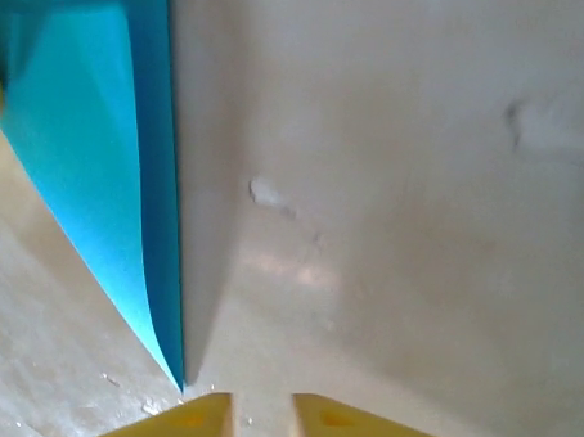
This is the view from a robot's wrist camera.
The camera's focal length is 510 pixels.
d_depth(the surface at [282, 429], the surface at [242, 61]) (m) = 0.021
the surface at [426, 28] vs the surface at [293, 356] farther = surface at [293, 356]
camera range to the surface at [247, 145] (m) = 0.105
